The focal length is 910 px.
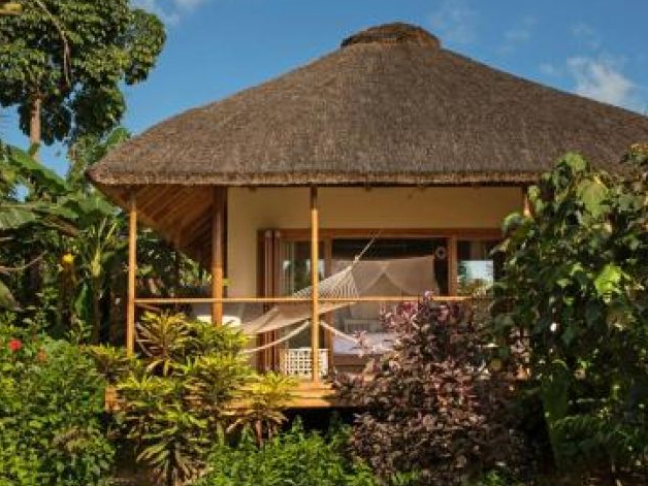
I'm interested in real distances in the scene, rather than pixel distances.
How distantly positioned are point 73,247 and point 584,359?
27.0ft

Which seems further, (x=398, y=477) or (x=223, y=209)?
(x=223, y=209)

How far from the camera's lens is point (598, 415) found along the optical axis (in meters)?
5.41

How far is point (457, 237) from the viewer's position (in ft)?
32.4

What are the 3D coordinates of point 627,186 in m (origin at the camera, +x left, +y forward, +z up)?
(-1.82, 5.39, 0.34)

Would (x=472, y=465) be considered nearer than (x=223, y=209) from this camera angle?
Yes

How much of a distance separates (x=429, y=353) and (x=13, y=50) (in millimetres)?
11722

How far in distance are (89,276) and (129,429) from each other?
4.63 metres

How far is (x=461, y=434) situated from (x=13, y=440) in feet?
10.1

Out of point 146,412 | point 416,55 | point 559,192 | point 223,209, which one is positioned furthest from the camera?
point 416,55

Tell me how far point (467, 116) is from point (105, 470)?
4.70 m

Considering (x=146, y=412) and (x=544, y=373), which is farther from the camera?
(x=146, y=412)

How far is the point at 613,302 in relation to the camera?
477 cm

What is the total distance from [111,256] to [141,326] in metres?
4.16

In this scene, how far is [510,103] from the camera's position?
9.39m

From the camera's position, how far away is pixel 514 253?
606 cm

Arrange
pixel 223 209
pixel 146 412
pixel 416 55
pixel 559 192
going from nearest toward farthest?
1. pixel 559 192
2. pixel 146 412
3. pixel 223 209
4. pixel 416 55

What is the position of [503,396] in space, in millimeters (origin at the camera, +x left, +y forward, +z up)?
(-1234, 6274, -1060)

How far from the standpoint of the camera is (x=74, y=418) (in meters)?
6.61

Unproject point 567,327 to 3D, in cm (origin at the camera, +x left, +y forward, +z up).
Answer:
(-139, 518, -48)

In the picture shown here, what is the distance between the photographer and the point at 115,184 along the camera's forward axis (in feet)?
25.8

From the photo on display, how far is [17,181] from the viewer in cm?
1067

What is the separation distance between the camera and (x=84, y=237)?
11610mm
